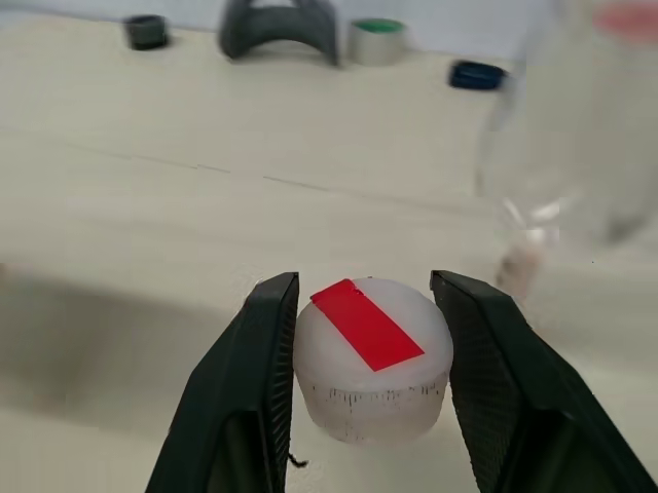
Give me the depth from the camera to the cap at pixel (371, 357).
~0.077 m

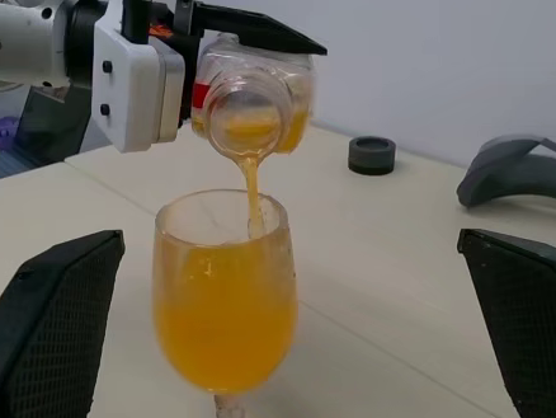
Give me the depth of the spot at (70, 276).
~0.073 m

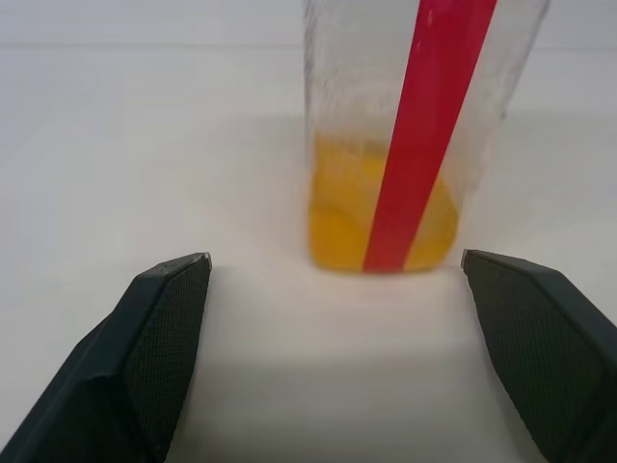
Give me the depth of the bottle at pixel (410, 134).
~0.075 m

